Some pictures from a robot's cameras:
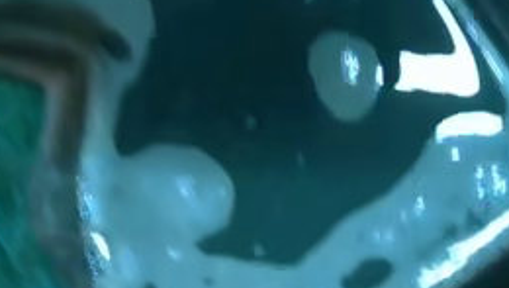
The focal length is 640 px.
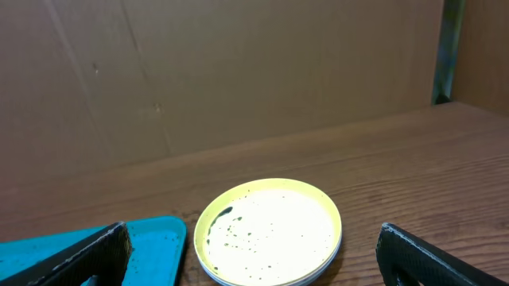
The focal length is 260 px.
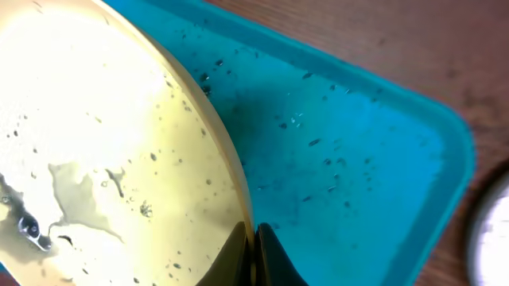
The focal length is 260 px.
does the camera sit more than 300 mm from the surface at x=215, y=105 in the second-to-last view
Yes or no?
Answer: yes
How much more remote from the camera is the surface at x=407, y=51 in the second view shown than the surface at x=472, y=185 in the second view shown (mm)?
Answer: Looks like 213 mm.
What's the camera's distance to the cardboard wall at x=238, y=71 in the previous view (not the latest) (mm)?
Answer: Depth: 568 mm.
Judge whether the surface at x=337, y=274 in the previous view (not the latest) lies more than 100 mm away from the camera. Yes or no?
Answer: yes
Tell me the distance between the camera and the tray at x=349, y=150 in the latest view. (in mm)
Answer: Maybe 224 mm.
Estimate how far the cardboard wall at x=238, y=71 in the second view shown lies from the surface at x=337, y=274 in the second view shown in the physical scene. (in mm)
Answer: 434 mm
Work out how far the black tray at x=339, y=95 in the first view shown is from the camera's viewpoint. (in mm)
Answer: The depth is 192 mm.
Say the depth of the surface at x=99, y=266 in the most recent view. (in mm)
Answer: 148 mm or so.
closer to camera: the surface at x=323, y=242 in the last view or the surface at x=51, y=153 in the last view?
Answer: Should be the surface at x=51, y=153 in the last view.
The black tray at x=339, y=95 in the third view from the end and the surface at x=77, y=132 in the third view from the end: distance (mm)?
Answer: 77 mm or so.
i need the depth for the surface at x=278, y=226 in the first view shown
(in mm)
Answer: Close to 206 mm.
